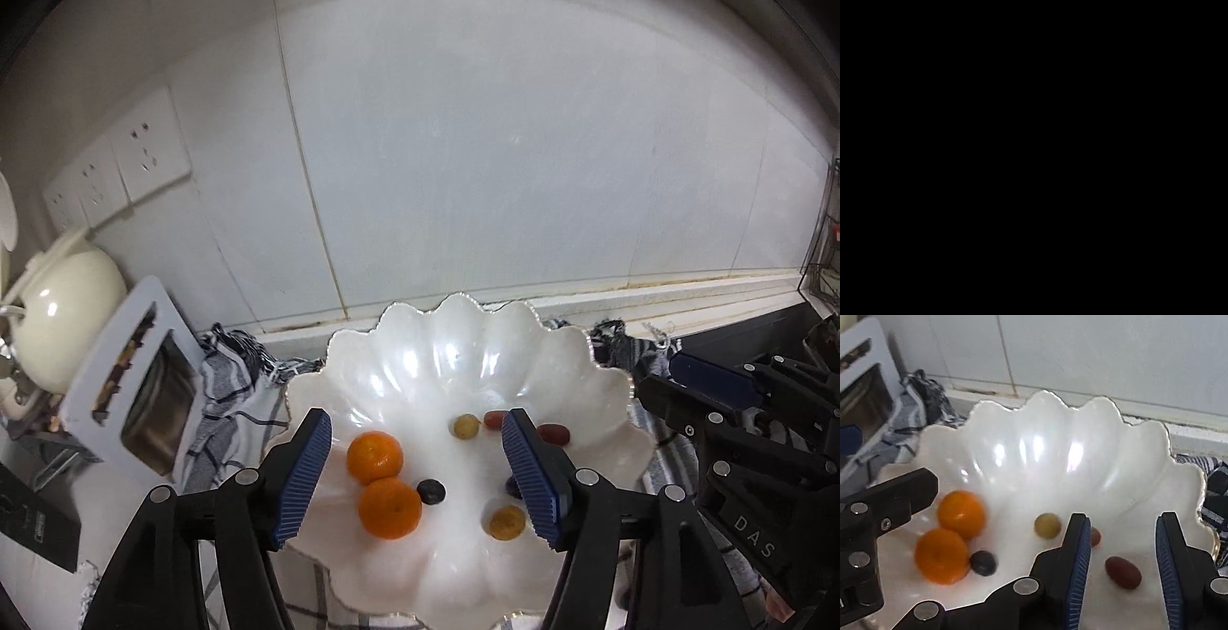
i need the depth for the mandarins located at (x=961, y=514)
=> 289 millimetres.
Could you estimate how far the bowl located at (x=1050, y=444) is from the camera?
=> 333 millimetres.
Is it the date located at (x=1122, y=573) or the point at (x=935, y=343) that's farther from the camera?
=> The point at (x=935, y=343).
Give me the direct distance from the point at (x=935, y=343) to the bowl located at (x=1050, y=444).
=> 208 millimetres.
